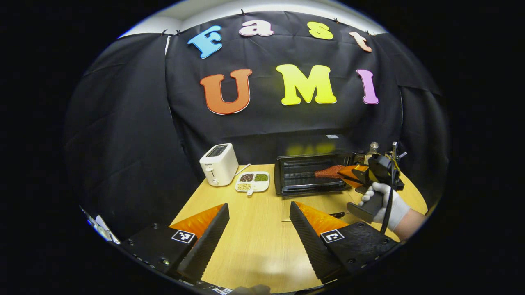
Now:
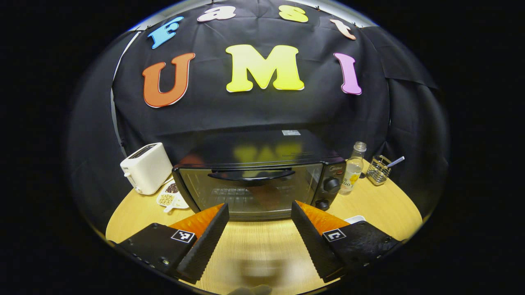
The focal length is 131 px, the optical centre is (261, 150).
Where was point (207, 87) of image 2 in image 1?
[266, 100]
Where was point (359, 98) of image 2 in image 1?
[376, 106]
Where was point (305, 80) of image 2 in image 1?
[337, 95]
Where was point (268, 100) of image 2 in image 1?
[311, 111]
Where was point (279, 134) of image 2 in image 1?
[324, 137]
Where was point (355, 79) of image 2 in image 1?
[373, 91]
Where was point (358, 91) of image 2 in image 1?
[376, 101]
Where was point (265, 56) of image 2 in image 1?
[307, 76]
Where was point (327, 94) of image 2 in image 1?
[352, 105]
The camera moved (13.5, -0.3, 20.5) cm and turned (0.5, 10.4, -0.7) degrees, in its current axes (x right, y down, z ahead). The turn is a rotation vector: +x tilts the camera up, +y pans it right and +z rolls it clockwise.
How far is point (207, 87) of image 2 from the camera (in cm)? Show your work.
In image 1: (266, 100)
Lens distortion: too large to triangulate
Estimated depth ≈ 45.1 cm
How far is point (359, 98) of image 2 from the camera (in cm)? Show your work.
In image 1: (376, 106)
Lens distortion: too large to triangulate
Estimated depth ≈ 52.3 cm
